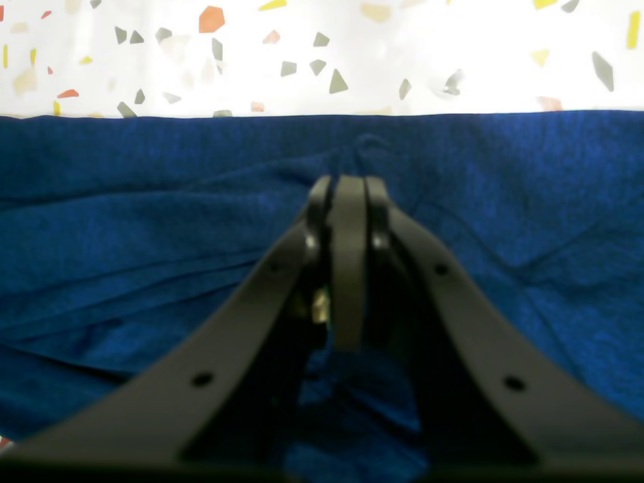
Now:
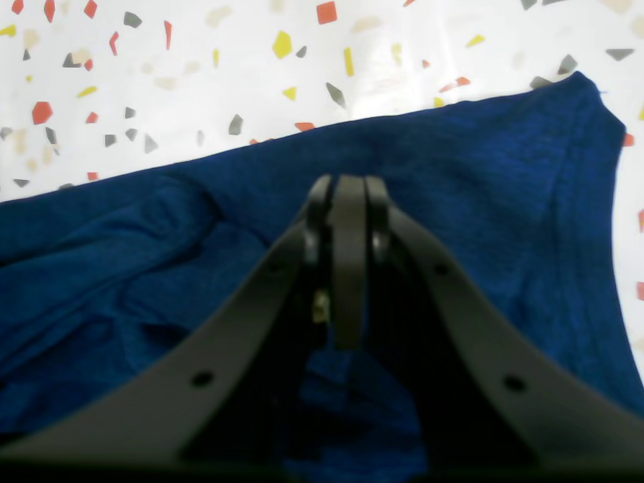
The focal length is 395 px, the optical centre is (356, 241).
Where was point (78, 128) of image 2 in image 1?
[253, 47]
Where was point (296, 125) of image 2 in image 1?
[537, 99]
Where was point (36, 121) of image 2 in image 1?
[202, 28]
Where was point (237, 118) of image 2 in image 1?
[461, 74]
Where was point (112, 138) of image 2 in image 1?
[293, 67]
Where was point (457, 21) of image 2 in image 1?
out of view
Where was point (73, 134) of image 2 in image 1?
[245, 52]
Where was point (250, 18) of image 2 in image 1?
out of view
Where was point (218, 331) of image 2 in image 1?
on the gripper
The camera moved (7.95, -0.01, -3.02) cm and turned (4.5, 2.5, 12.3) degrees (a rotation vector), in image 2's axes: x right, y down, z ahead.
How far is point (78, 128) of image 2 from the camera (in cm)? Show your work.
In image 1: (253, 47)
Lens distortion: small
With the camera's turn undone = (253, 47) rotated by (-4.5, -2.5, -12.3) degrees = (203, 109)
Disparity in x = 203 − 78 = 125 px
Pixels from centre = 203 − 356 = -153 px
Depth = (focal length × move right − pixels from centre × move ahead) ÷ disparity = (395 × 7.95 − (-153) × (-3.02)) ÷ 125 = (3140.25 − 462.06) ÷ 125 = 2678.19 ÷ 125 = 21.4 cm
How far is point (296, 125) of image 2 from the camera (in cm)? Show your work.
In image 1: (537, 99)
Lens distortion: small
With the camera's turn undone = (537, 99) rotated by (-4.5, -2.5, -12.3) degrees = (483, 103)
Disparity in x = 483 − 296 = 187 px
Pixels from centre = 483 − 356 = 127 px
Depth = (focal length × move right − pixels from centre × move ahead) ÷ disparity = (395 × 7.95 − 127 × (-3.02)) ÷ 187 = (3140.25 − (-383.54)) ÷ 187 = 3523.79 ÷ 187 = 18.8 cm
